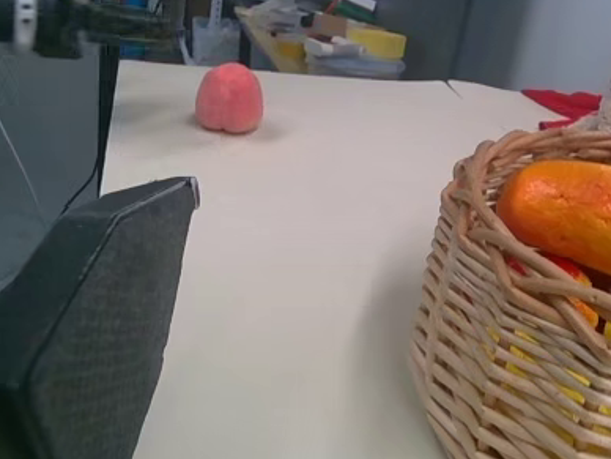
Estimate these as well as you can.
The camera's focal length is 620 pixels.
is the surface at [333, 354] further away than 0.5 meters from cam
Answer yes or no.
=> no
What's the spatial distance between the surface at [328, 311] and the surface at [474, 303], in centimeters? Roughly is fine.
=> Estimated: 13 centimeters.
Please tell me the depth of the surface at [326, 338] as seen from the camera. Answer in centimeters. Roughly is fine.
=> I'd estimate 31 centimeters.
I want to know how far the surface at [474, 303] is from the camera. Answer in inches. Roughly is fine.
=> Estimated at 8 inches.
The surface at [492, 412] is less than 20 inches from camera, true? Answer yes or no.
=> yes
